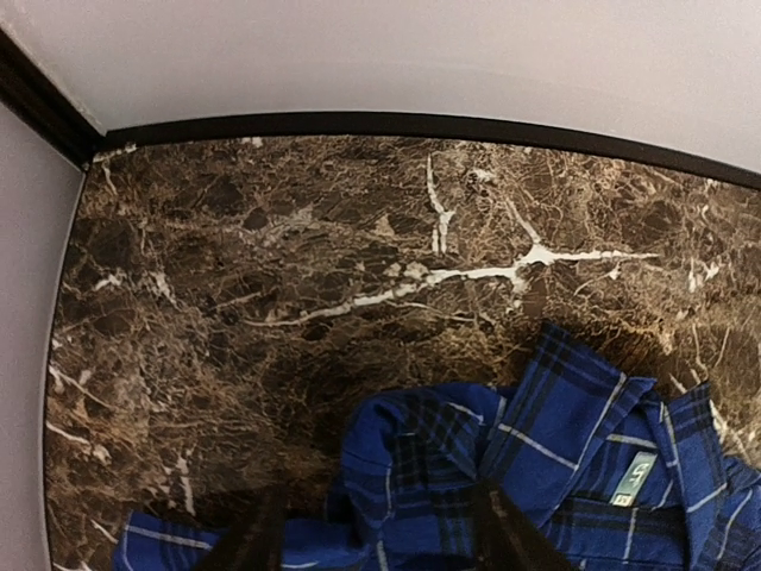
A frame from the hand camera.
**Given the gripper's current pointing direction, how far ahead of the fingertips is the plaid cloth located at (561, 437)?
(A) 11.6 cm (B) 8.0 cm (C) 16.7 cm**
B

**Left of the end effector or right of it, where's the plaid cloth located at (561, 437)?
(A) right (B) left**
A

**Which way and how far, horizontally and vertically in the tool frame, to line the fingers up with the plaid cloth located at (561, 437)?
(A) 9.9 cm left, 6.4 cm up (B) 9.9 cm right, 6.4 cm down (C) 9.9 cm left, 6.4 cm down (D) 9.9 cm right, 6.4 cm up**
B

